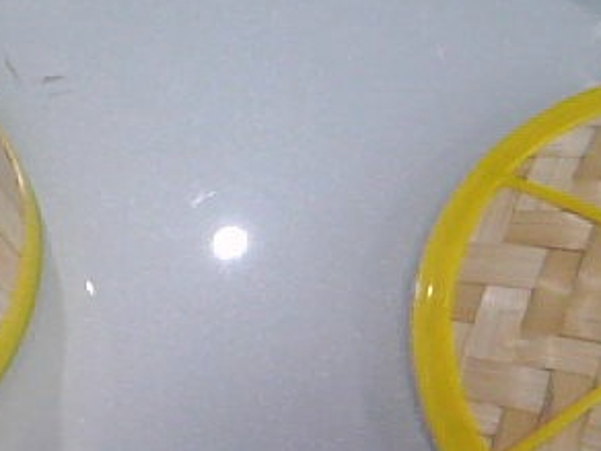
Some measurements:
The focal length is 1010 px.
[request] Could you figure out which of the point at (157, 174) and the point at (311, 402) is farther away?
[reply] The point at (157, 174).
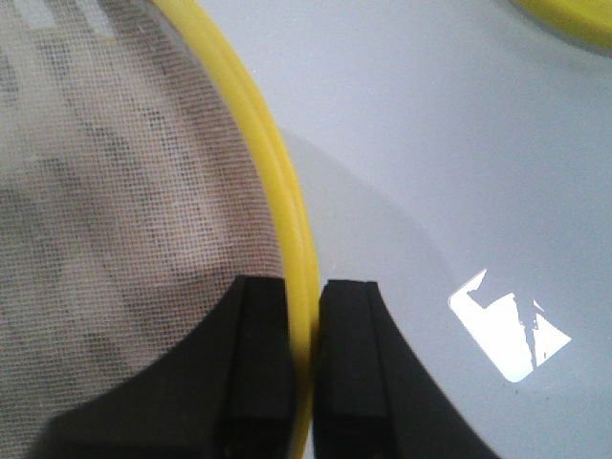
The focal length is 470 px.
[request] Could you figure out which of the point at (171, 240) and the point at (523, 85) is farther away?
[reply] The point at (523, 85).
